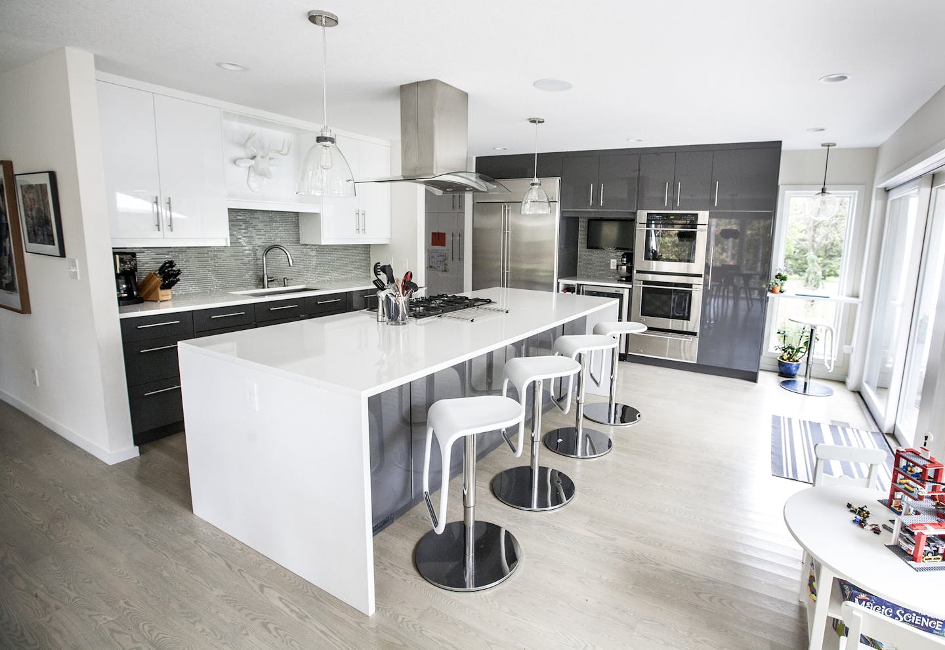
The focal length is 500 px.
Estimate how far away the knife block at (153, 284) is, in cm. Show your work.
Edge pixels: (138, 290), (171, 290)
Real span ~ 23.6 cm
Span in the image = 171 - 138 = 33 px
Depth = focal length * real span / span in the image = 500 * 23.6 / 33 = 357.6 cm
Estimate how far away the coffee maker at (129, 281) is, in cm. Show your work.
Edge pixels: (123, 251), (130, 304)
Real span ~ 37.5 cm
Span in the image = sqrt((130 - 123)**2 + (304 - 251)**2) = 53 px
Depth = focal length * real span / span in the image = 500 * 37.5 / 53 = 353.8 cm
